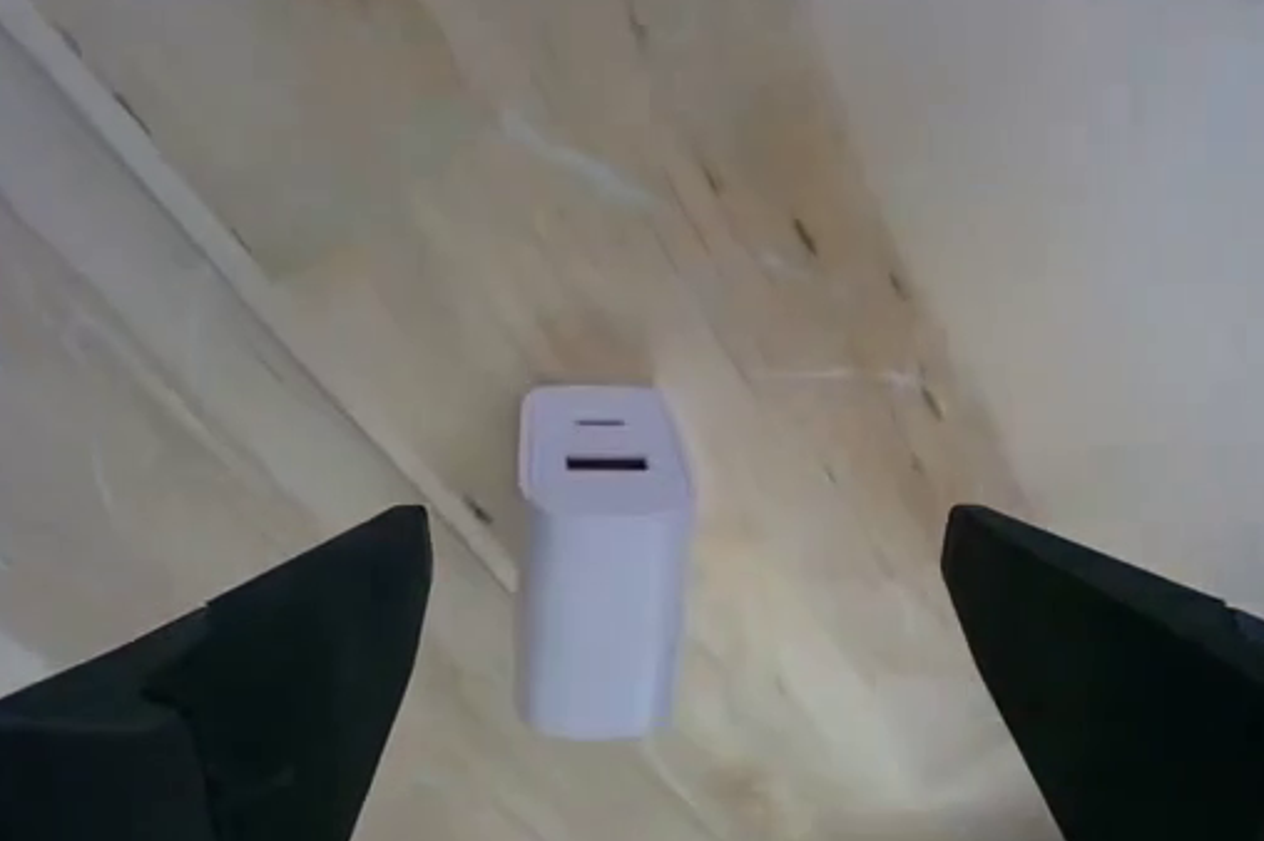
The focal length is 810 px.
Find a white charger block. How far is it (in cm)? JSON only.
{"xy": [595, 563], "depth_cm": 12.1}
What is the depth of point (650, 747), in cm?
20.3
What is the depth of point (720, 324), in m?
0.151
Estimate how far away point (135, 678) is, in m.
0.060
